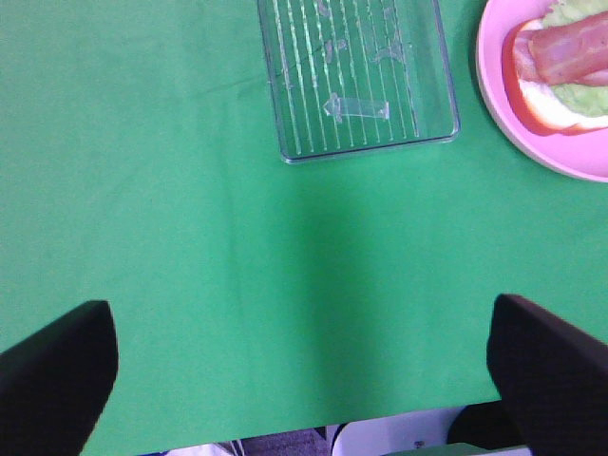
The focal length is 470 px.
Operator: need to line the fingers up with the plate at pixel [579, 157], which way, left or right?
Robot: right
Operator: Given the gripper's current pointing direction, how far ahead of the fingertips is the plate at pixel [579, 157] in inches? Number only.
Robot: 10.6
